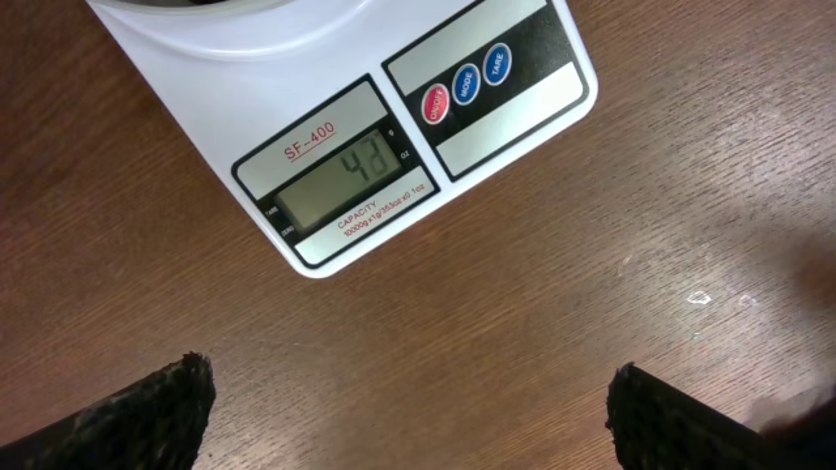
Q: With axes x right, y down, z forward, give the vector in centimeters that goes from the camera to the display.
A: [-2.3, -3.0, 17.6]
